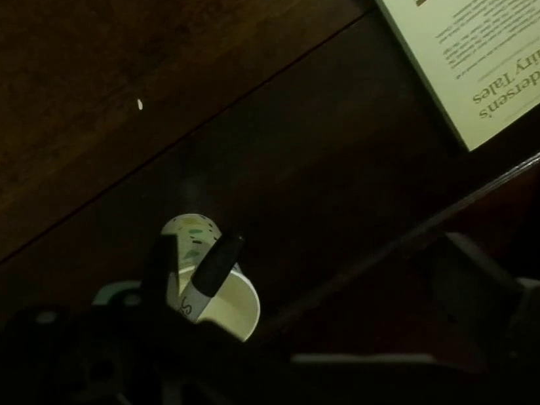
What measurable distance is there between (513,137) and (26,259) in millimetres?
484

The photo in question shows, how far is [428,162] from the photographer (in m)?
0.487

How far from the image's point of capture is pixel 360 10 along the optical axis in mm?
406

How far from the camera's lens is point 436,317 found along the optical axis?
1.465 ft

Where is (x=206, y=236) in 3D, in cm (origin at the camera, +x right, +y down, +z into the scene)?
(-5.4, 2.9, 40.3)

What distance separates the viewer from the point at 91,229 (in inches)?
17.11

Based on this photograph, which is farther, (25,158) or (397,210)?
(397,210)

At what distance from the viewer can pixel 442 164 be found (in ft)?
1.613

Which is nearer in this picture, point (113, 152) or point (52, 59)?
point (52, 59)

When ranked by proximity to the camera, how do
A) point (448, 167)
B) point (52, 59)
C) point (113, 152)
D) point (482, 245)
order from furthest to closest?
point (482, 245) > point (448, 167) > point (113, 152) > point (52, 59)

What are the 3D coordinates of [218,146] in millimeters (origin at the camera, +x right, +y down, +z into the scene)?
(-47, -50, 428)

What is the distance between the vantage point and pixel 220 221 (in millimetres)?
462

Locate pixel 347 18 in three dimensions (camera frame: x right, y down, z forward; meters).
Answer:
(0.063, -0.154, 0.406)

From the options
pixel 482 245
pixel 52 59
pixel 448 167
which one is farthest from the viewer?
pixel 482 245

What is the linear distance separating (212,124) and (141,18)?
0.342 ft

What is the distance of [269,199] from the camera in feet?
1.523

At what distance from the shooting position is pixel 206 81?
1.320ft

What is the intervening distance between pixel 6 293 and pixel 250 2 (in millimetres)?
351

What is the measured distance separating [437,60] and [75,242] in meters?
0.359

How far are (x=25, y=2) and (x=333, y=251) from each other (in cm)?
36.3

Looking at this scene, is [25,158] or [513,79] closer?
[25,158]

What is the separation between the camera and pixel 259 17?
0.391m

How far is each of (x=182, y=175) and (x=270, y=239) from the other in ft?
0.374
